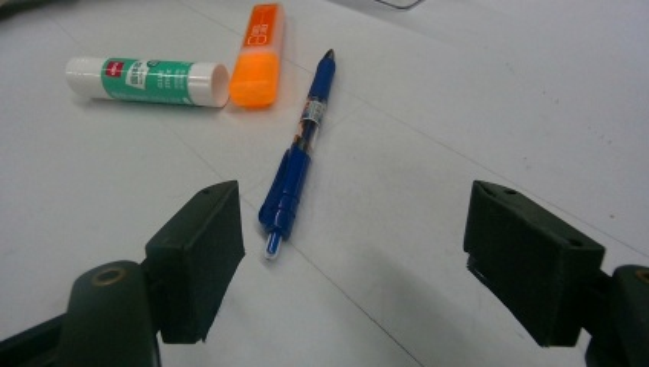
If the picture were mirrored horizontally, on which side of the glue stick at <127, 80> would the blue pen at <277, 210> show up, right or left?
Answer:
left
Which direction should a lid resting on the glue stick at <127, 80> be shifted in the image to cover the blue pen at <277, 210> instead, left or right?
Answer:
right
